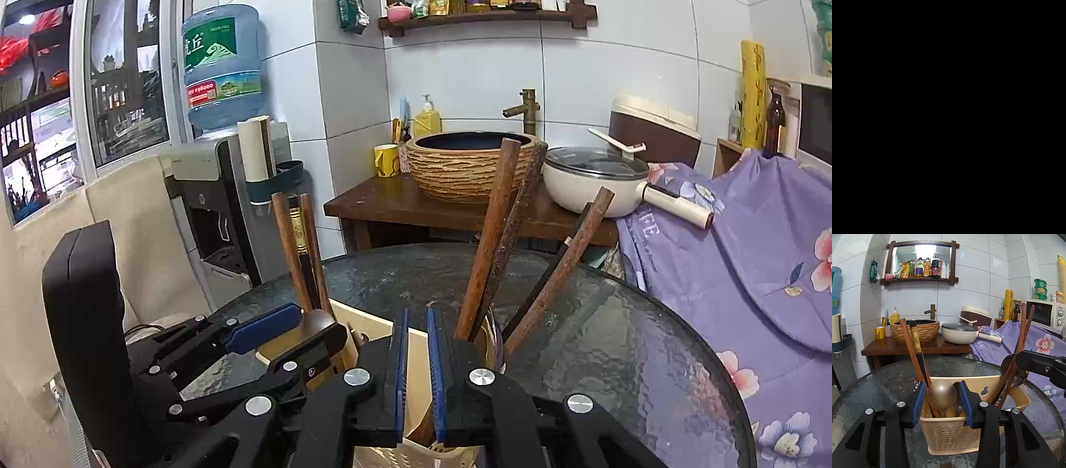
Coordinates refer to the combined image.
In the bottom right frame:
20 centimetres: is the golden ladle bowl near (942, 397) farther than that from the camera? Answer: no
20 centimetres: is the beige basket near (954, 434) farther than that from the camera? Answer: no
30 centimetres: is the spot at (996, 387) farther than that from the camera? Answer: no
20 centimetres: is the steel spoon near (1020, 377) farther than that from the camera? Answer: no
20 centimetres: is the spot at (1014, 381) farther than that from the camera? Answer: no
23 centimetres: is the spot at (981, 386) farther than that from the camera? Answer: no
